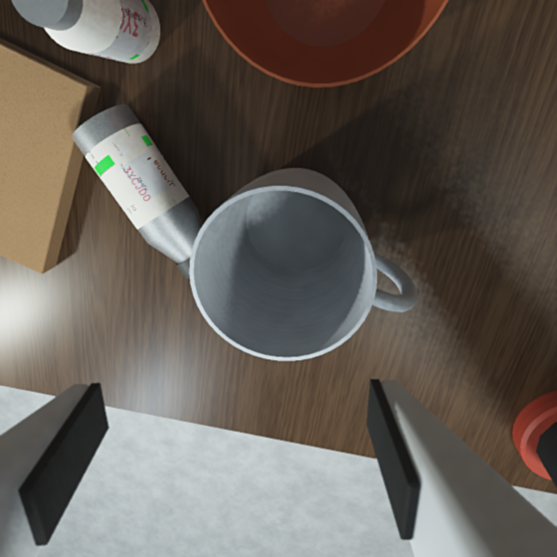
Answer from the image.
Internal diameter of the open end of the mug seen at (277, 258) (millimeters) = 94 millimeters
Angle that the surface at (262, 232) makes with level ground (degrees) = 0 deg
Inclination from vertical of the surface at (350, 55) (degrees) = 38 deg
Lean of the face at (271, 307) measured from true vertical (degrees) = 3 deg
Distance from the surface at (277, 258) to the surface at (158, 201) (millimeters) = 103 millimeters
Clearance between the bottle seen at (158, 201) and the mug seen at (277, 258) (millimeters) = 20 millimeters
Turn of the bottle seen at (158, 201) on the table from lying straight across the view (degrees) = 59 deg
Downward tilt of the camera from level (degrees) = 67 deg
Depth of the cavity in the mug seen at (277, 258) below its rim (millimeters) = 118 millimeters
